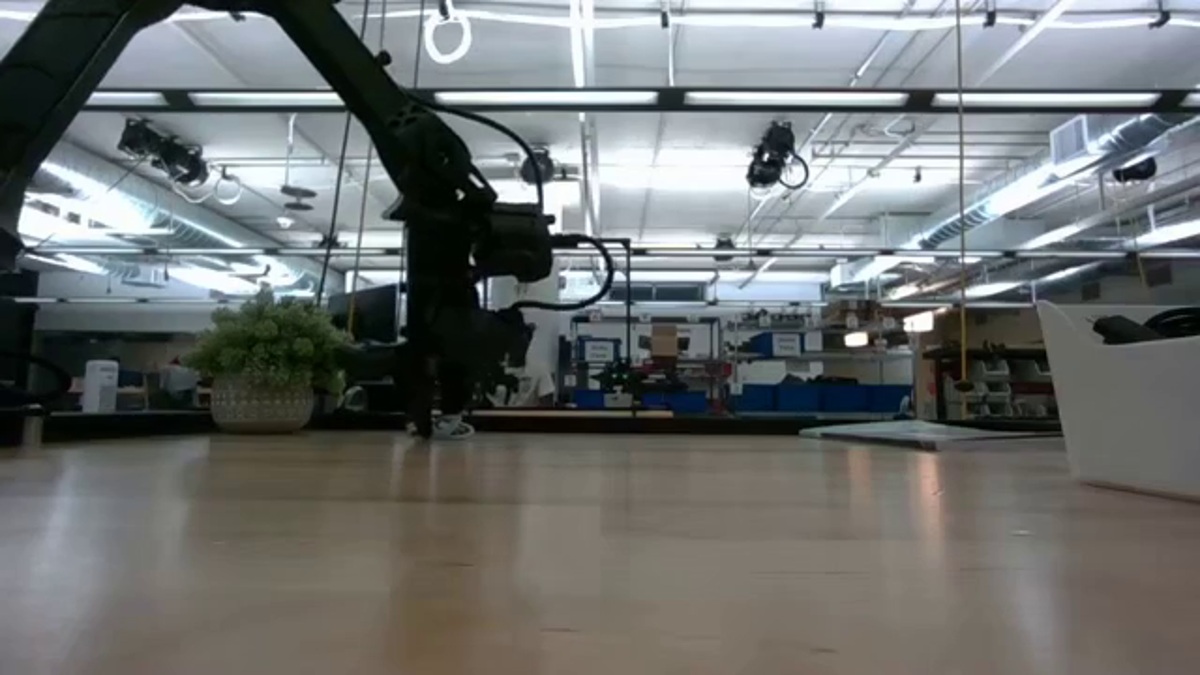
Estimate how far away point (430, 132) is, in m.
0.53
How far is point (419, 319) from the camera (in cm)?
54.8
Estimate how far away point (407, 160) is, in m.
0.52
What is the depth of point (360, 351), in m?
0.50
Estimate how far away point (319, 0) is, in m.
0.51
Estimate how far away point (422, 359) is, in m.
0.54
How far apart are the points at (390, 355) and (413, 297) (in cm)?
6.3
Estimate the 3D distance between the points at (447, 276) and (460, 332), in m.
0.06
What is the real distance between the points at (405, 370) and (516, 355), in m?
0.12
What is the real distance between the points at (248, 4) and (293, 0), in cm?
5.3
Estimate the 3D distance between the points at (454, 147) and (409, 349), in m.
0.18
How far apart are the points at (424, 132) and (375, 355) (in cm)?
19.8
